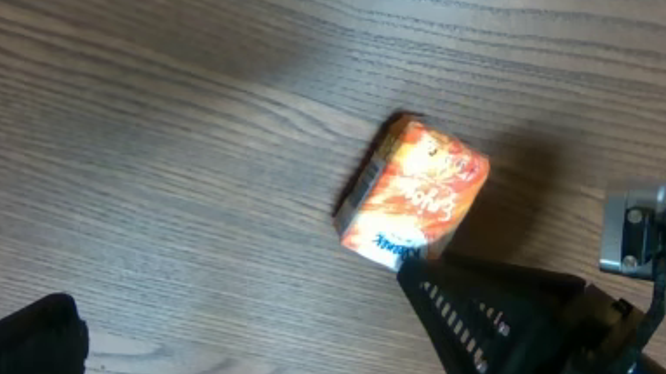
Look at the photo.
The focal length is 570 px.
Please work out how wide the orange packet at column 421, row 178 is. Use mm. Return JSON.
=> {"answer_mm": 58}
Can you tell how far the orange packet at column 421, row 178 is from the camera, in mm? Return JSON.
=> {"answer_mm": 284}
